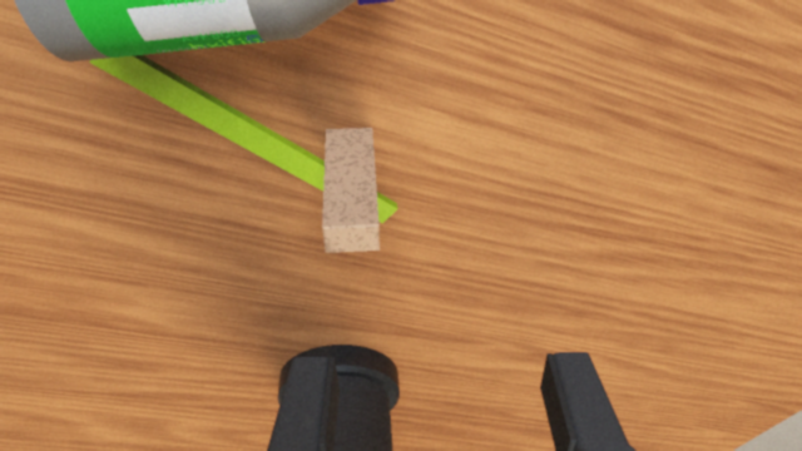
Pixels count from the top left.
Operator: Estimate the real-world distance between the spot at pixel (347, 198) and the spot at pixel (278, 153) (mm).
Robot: 59 mm.
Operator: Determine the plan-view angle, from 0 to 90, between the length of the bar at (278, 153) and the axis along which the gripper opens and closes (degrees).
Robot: 42°.
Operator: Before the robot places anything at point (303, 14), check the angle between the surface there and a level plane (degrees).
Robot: 37°.
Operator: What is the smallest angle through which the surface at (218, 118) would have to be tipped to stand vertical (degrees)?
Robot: 90°.
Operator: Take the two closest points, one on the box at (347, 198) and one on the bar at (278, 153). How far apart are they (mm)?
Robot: 5 mm.
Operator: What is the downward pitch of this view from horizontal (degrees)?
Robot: 46°.
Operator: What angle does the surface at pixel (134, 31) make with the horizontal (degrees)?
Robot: 20°.
